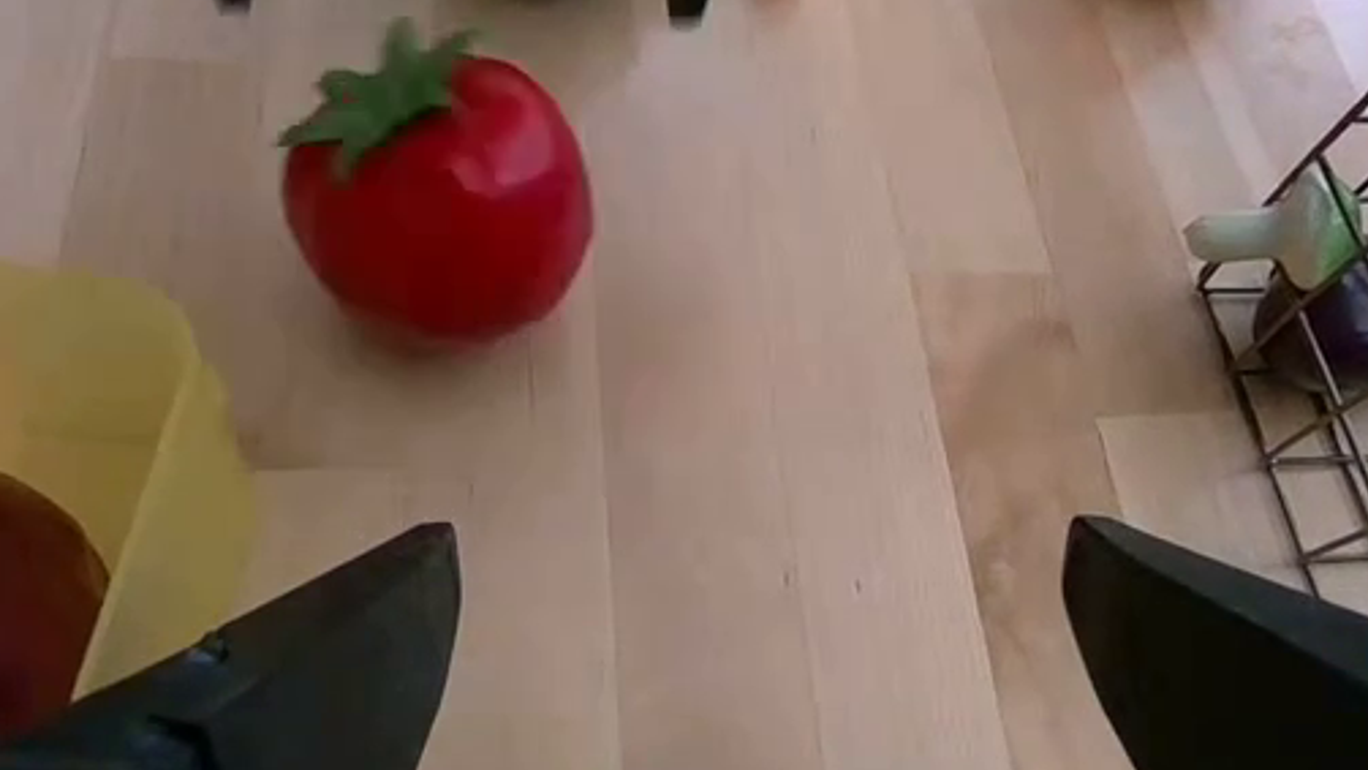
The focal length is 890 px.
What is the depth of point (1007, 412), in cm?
25.8
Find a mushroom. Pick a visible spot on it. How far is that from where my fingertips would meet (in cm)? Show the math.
Where the fingertips would meet: at (754, 572), depth ≈ 10.9 cm
Mushroom: at (1282, 219), depth ≈ 22.4 cm
Ahead = object depth - fingertip depth = 22.4 - 10.9 = 11.5 cm
Right of the fingertips ≈ 14.6 cm
Down from the fingertips ≈ -7.0 cm
Straight-line distance = √(ahead² + right² + down²) = √(11.5² + 14.6² + (-7.0)²) = 19.9 cm
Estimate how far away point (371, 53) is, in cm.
27.7
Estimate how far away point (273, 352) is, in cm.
23.8
